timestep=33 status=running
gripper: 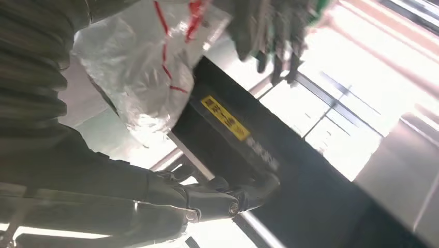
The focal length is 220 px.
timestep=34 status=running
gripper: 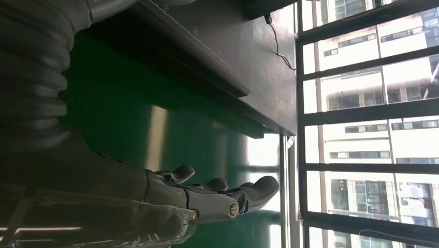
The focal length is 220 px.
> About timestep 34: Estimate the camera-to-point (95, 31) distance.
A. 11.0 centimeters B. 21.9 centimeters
B
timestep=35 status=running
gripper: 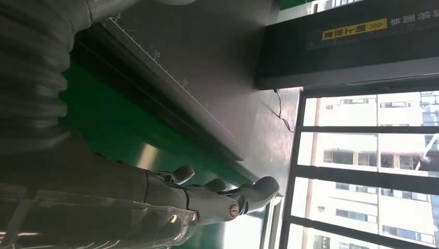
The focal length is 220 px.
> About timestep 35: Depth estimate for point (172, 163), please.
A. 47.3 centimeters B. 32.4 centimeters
B
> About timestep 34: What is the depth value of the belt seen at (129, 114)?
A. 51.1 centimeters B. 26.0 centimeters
B
